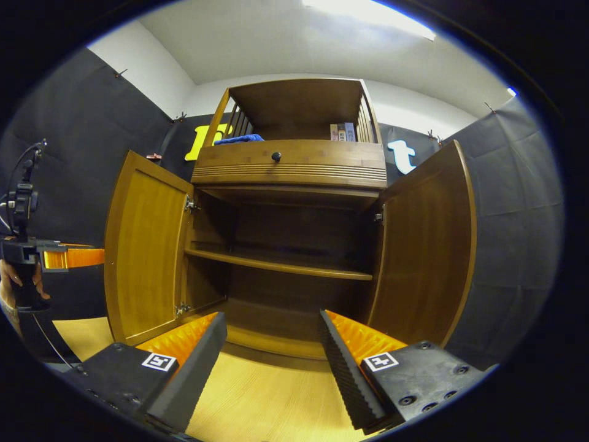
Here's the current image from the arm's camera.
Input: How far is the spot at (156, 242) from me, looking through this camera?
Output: 38.8 centimeters
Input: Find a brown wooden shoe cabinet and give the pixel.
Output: (288, 172)
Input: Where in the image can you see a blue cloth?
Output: (240, 139)
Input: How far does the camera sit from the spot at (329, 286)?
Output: 78.2 centimeters
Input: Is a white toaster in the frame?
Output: nope
